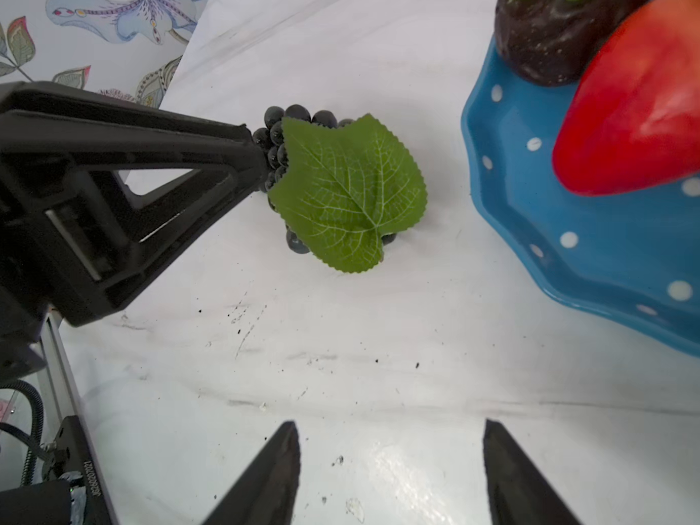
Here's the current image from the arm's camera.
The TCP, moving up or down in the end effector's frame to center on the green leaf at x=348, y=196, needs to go 4 centimetres up.
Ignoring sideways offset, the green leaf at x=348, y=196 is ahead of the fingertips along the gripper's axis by 8 centimetres.
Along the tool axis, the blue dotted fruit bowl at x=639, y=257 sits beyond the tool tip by 6 centimetres.
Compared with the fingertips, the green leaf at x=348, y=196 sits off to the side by 2 centimetres to the left.
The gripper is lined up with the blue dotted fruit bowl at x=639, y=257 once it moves 10 centimetres to the right and 2 centimetres up.
